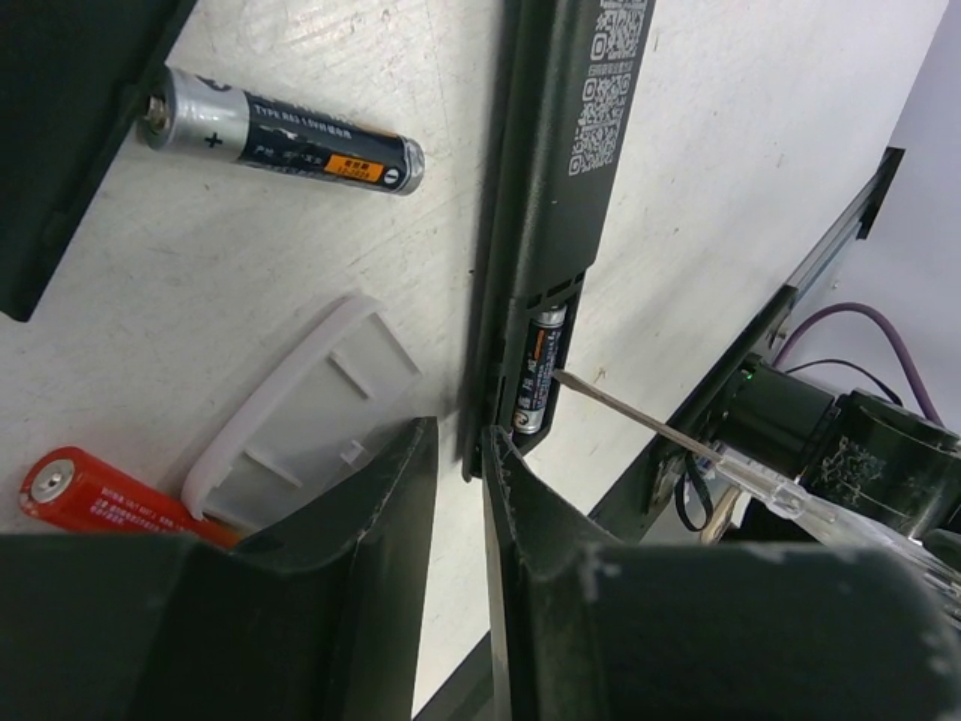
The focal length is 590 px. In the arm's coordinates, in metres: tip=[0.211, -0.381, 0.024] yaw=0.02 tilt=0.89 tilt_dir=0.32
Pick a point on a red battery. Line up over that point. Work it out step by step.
Red battery: at (71, 488)
Spot straight below the gripper: (434, 420)
Offset right in the image ≈ -0.075 m
Offset up in the image ≈ 0.044 m (measured in the arm's xy plane; from this camera angle, the point appears below the landing spot)
Image right, in the arm's axes = (cos(yaw), sin(yaw)) = (cos(0.02), sin(0.02)) = (1.000, 0.020)
Image up, in the arm's axes = (-sin(yaw), cos(yaw)) = (-0.020, 1.000)
Move = offset right × image right + offset up × image up = -0.075 × (1.000, 0.020) + 0.044 × (-0.020, 1.000) = (-0.076, 0.042) m
Goal = tip + move = (0.211, -0.381) + (-0.076, 0.042) = (0.135, -0.339) m
Distance to move = √((-0.076)² + 0.042²) = 0.087 m
Lined up before moving (within 0.02 m)? 0.087 ≥ 0.02, so no
